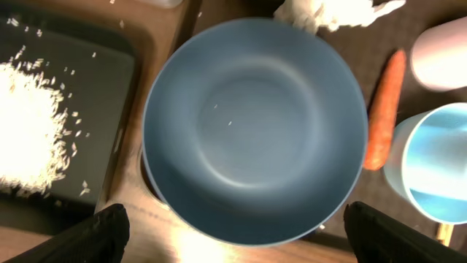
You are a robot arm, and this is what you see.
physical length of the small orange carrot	13 cm
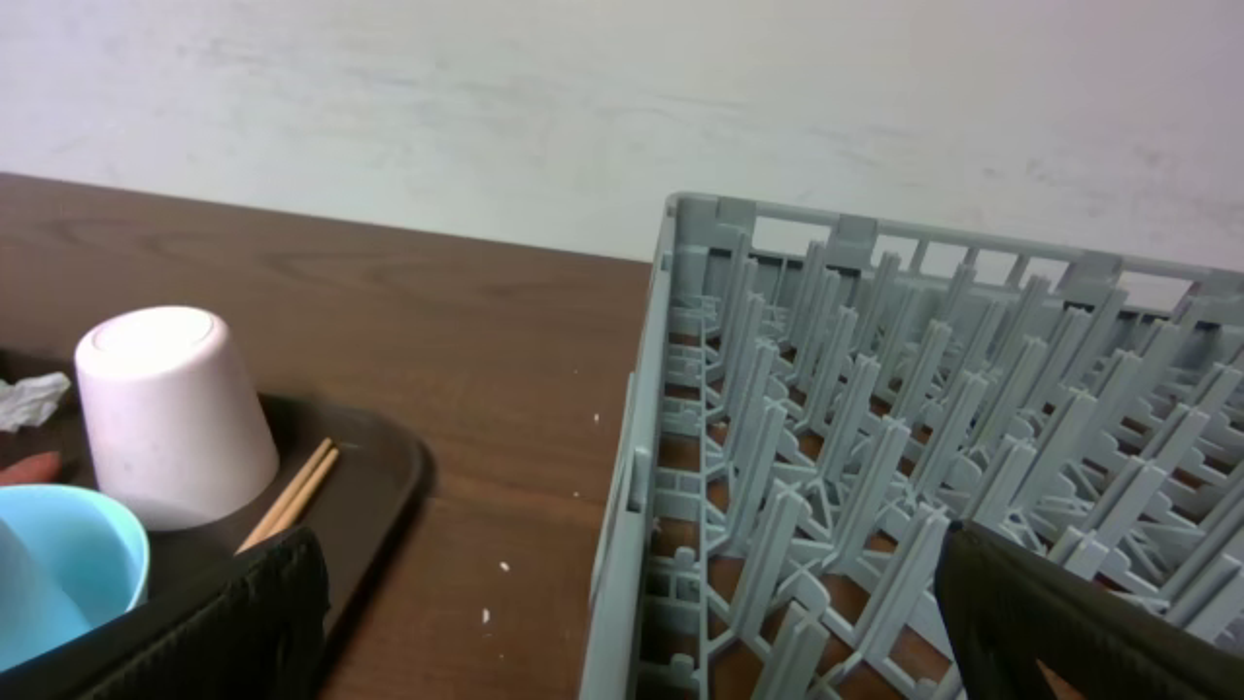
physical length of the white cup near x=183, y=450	10 cm
